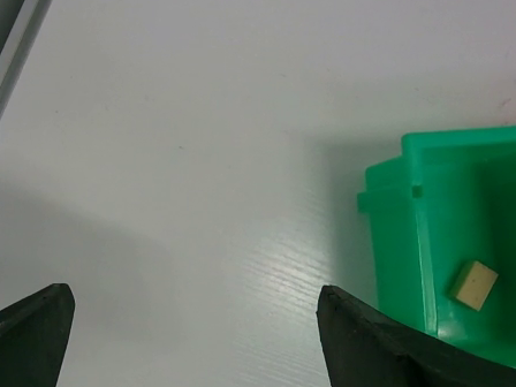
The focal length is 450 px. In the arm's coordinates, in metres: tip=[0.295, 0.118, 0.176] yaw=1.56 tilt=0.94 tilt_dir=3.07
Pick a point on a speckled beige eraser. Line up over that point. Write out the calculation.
Speckled beige eraser: at (475, 281)
Going straight down, the gripper lands at: (181, 281)
Error right in the image ≈ 0.210 m
Error up in the image ≈ -0.002 m
Image right, in the arm's axes = (cos(yaw), sin(yaw)) = (cos(1.56), sin(1.56)) = (0.011, 1.000)
Image up, in the arm's axes = (-sin(yaw), cos(yaw)) = (-1.000, 0.011)
Move = error right × image right + error up × image up = 0.210 × (0.011, 1.000) + (-0.002) × (-1.000, 0.011) = (0.004, 0.210) m
Goal = tip + move = (0.295, 0.118) + (0.004, 0.210) = (0.299, 0.328) m
Distance to move = √(0.004² + 0.210²) = 0.210 m
Lined up before moving (within 0.02 m)? 0.210 ≥ 0.02, so no
